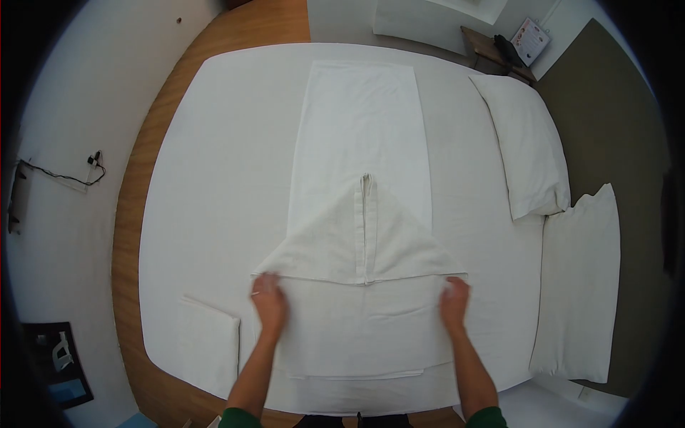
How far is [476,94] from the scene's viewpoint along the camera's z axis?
0.714m

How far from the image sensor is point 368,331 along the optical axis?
546 mm

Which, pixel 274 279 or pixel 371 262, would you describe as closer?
pixel 274 279

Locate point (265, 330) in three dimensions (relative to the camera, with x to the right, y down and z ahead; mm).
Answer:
(-187, 262, 462)

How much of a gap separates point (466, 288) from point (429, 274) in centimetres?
11.5

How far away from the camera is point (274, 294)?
503mm

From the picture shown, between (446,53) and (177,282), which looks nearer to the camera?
(177,282)

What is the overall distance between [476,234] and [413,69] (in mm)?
697

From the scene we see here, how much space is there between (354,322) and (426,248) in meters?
0.285

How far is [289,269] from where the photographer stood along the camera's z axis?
0.573 meters

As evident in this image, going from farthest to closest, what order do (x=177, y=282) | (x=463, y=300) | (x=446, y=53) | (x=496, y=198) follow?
(x=446, y=53), (x=496, y=198), (x=177, y=282), (x=463, y=300)

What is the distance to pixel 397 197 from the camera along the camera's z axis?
0.620m

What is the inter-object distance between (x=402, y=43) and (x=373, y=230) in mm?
1331

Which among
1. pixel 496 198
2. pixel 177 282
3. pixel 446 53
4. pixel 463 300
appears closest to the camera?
pixel 463 300

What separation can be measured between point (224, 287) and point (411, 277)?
1.767ft

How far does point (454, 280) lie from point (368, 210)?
312 mm

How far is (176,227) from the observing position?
57.4 cm

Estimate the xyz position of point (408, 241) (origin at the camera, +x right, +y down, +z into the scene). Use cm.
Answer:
(18.2, 5.1, 59.2)

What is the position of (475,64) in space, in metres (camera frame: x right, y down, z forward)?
(0.925, -1.107, 1.018)

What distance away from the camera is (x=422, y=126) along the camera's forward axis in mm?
663

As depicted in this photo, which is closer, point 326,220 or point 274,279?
point 274,279

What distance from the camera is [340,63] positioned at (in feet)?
2.311

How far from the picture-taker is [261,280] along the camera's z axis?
20.33 inches
